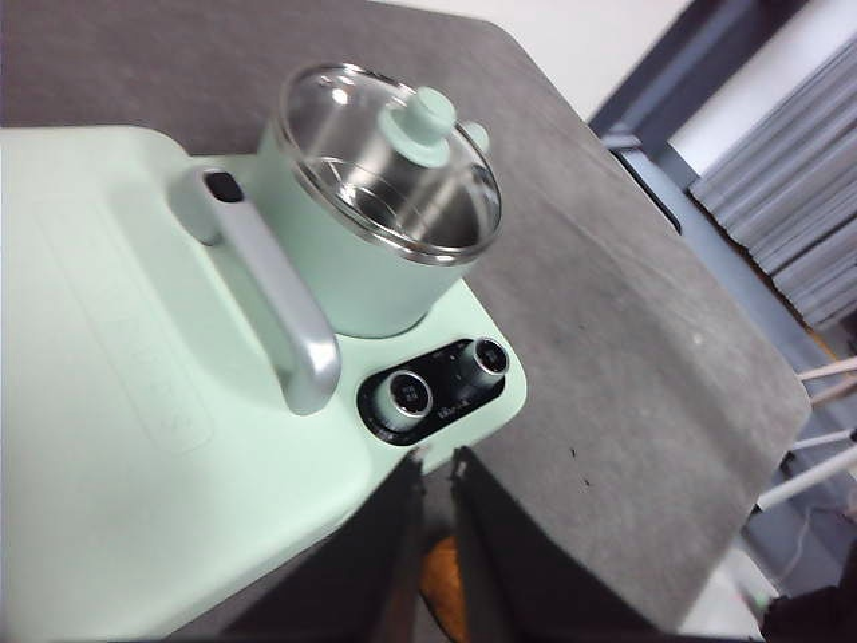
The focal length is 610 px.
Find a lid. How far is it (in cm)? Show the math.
Location: (379, 148)
Edges: (296, 77), (490, 241)
Size in pixels = √((490 - 296)² + (241 - 77)²) = 254 px
True size ≈ 15.3 cm
Distance = focal length · true size / size in pixels = 610 · 15.3 / 254 = 36.7 cm
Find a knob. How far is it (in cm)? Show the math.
Location: (403, 395)
Edges: (379, 418), (424, 382)
Size in pixels = √((424 - 379)² + (418 - 382)²) = 58 px
True size ≈ 3.6 cm
Distance = focal length · true size / size in pixels = 610 · 3.6 / 58 = 37.9 cm
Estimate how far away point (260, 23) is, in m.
0.657
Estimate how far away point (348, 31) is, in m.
0.753
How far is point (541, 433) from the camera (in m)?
0.522
